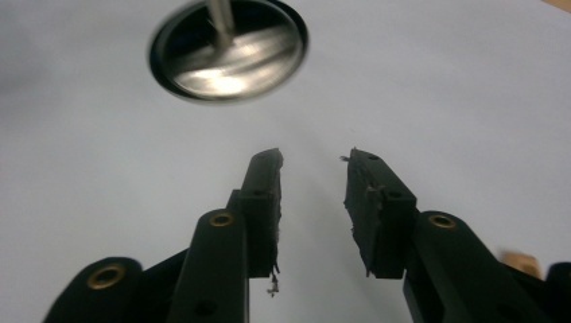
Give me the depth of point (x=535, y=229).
0.179 metres.
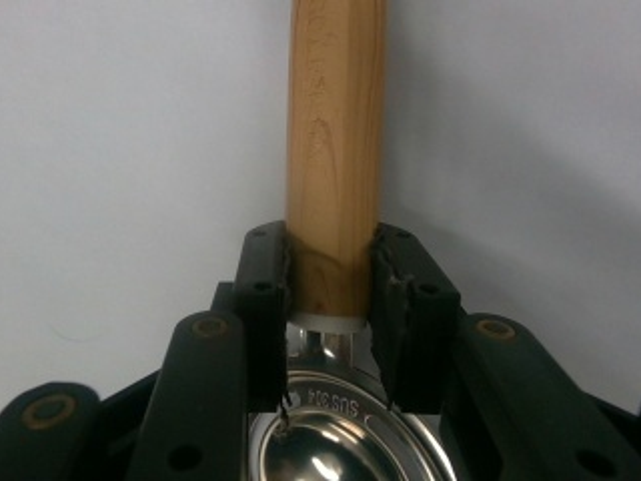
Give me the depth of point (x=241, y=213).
0.125 metres.
